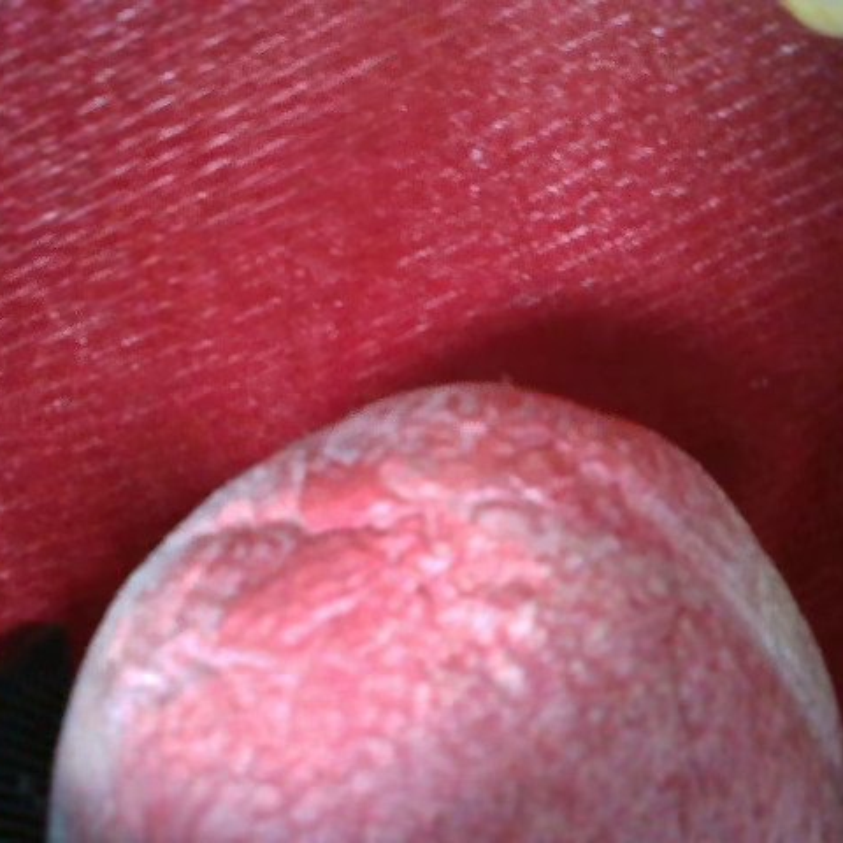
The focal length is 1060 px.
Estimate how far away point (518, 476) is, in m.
0.084
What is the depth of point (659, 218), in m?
0.118
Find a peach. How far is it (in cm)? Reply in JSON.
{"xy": [469, 648], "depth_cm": 7.4}
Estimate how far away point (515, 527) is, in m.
0.080
